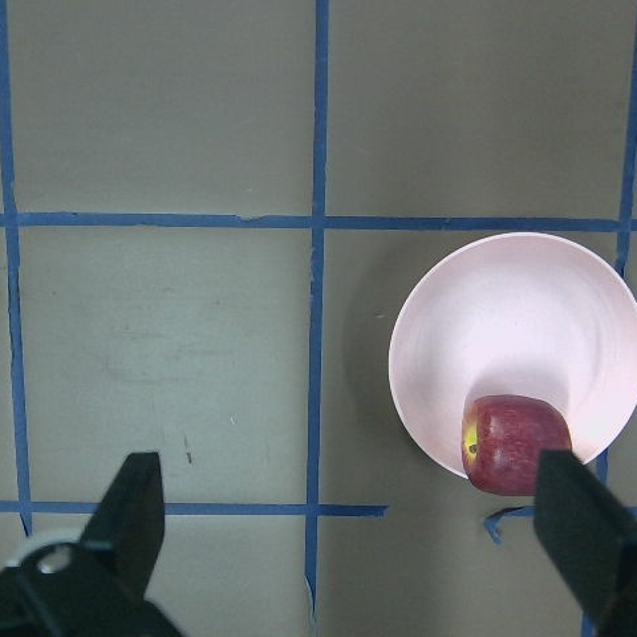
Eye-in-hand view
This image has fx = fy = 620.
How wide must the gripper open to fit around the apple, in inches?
3.0
